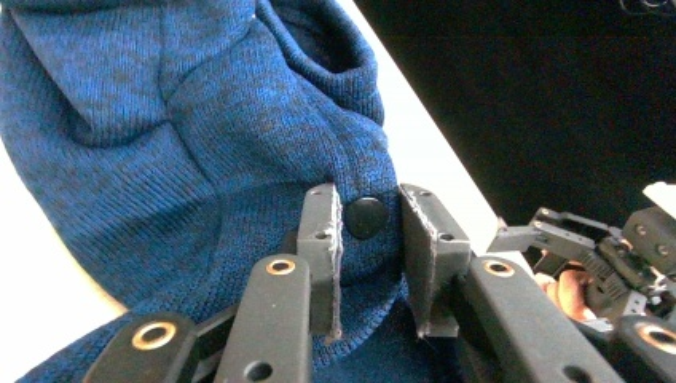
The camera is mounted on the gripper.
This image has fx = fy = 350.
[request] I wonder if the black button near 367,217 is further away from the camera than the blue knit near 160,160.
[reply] no
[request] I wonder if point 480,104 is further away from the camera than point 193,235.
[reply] yes
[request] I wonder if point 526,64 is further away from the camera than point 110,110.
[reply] yes
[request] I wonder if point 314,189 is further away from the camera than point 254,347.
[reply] yes
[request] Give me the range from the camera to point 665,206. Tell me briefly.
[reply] 24.7 centimetres.
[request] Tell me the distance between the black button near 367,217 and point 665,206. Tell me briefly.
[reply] ~26.4 centimetres
